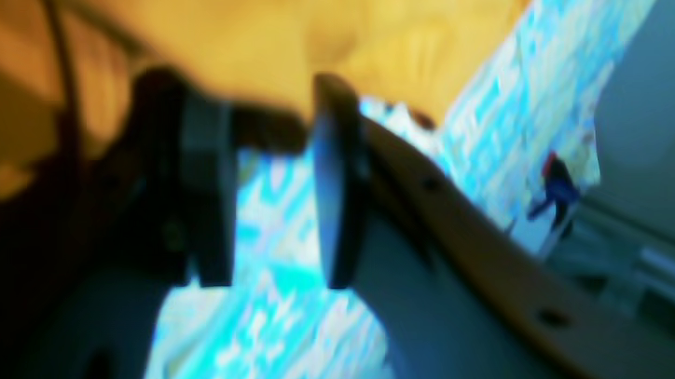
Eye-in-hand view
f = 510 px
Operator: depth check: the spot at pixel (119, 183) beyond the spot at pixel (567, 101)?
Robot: No.
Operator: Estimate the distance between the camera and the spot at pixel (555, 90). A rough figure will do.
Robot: ~0.44 m.
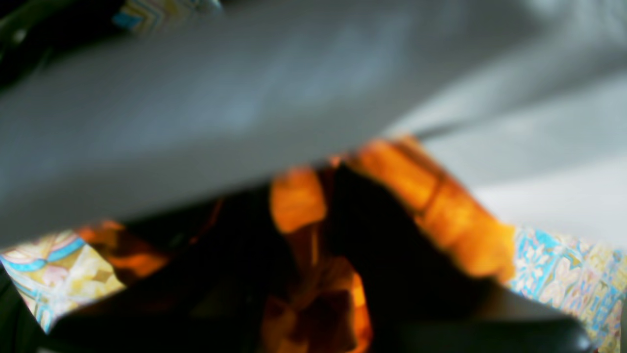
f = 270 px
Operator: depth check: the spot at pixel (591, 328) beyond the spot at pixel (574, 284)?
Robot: Yes.
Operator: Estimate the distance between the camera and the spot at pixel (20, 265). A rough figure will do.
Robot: ~0.12 m.
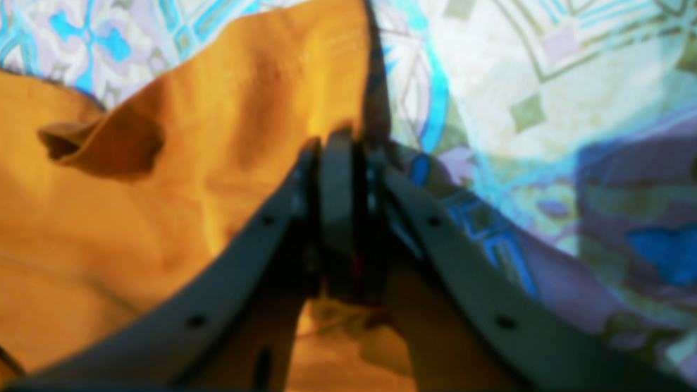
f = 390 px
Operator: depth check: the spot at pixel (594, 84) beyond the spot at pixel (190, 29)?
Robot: No.
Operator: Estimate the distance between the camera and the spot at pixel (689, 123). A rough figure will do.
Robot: ~0.08 m.
